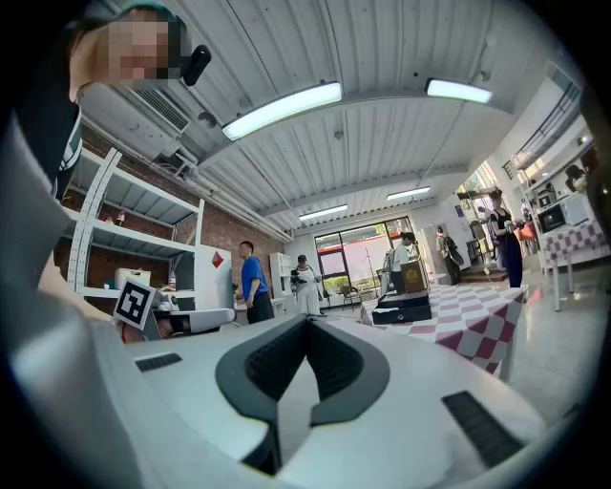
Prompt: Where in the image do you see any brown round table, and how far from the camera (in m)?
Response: No brown round table in this image.

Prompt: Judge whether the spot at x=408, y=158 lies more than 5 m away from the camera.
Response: Nope.

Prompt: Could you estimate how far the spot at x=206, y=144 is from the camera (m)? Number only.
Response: 1.60

